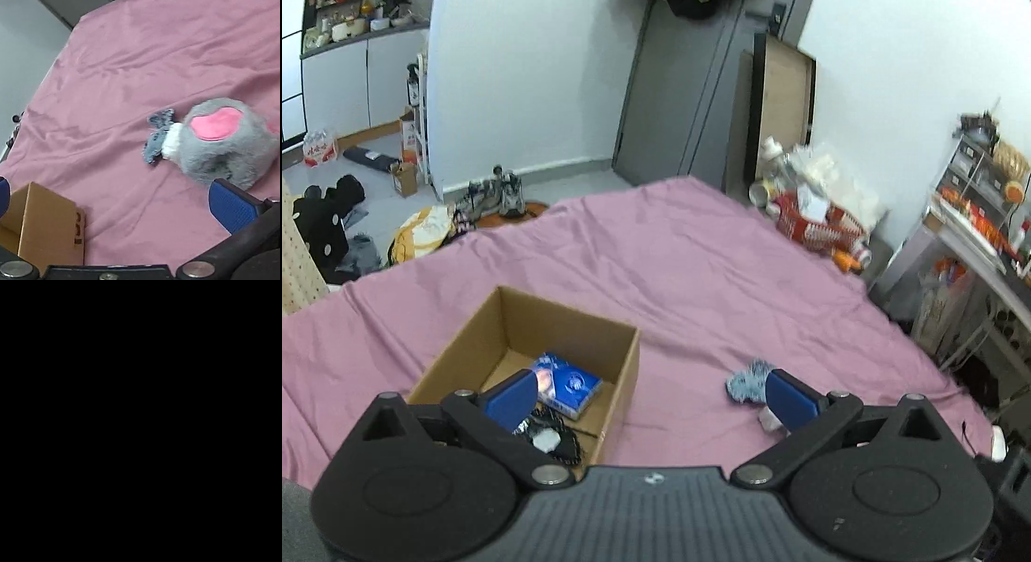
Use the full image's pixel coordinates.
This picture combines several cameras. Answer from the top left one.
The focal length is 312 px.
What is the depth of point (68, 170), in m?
0.470
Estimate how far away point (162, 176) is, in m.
0.341
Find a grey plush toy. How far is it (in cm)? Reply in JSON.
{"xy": [225, 143], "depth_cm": 23.5}
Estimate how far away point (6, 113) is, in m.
1.569
